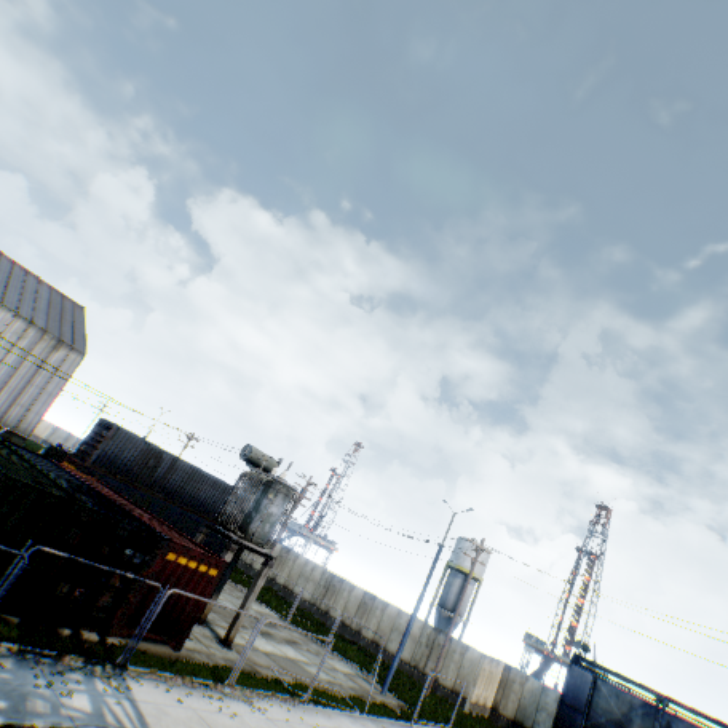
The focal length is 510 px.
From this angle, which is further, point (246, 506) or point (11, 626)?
point (246, 506)

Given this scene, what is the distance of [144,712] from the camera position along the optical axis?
12.4 metres

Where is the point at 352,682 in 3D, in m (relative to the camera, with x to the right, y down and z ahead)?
(-0.44, 15.71, 25.70)

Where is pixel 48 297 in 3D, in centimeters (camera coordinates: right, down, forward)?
(-3486, -740, 6079)

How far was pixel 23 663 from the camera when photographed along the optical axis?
12.1 metres

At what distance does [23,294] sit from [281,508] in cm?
4814

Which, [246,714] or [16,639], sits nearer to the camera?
[16,639]

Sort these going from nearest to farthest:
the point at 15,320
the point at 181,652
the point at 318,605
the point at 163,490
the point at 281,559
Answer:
1. the point at 181,652
2. the point at 163,490
3. the point at 318,605
4. the point at 281,559
5. the point at 15,320

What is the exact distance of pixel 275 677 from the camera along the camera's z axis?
805 inches

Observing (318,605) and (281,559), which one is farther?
(281,559)

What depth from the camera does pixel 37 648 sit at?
12.6 metres

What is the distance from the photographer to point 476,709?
33001mm

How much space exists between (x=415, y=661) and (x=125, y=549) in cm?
2690

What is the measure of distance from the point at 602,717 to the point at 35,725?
32.7 meters

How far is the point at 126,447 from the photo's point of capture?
35384 millimetres

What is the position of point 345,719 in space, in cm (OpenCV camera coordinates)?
(-56, 1305, 1921)

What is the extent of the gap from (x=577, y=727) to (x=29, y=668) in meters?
32.1

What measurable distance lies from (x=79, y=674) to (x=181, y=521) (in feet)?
78.0

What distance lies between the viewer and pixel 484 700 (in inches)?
1327

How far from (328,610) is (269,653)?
20.2m

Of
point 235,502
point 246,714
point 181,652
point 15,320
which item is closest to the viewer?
point 246,714

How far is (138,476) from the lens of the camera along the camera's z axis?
36.1 metres

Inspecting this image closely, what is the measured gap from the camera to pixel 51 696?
36.9ft
